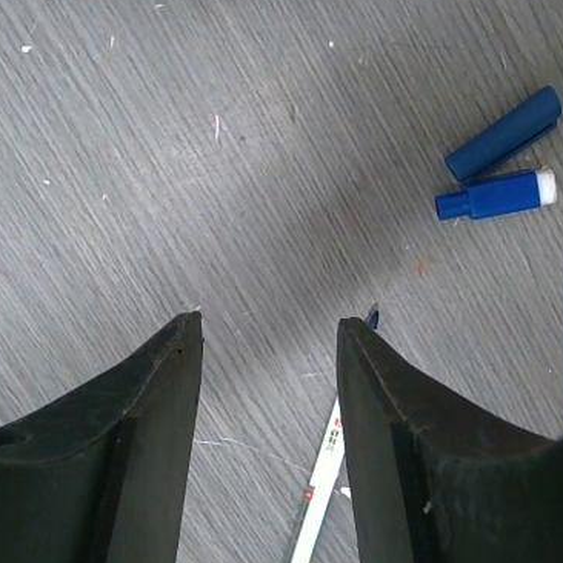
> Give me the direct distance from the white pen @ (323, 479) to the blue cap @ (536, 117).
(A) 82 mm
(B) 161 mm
B
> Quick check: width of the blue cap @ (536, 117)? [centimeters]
1.3 cm
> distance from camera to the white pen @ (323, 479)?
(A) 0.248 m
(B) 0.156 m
A
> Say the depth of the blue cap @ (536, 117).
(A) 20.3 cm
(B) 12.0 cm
A
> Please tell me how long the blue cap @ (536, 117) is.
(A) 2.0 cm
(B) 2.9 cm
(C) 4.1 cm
C
